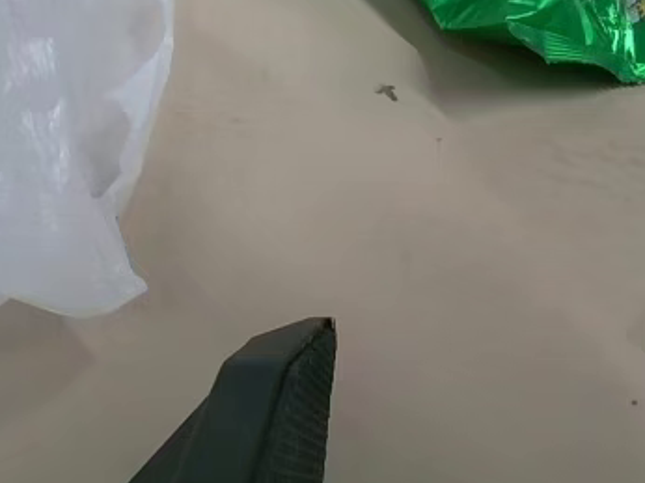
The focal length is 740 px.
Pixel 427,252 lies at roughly 6.9 inches from the camera.
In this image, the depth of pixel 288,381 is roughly 3.1 inches.
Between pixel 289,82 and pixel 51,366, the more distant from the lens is pixel 289,82.
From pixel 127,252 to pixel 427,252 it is 2.6 inches.
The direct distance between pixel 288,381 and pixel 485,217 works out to 4.8 inches.
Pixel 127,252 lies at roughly 6.1 inches from the camera.
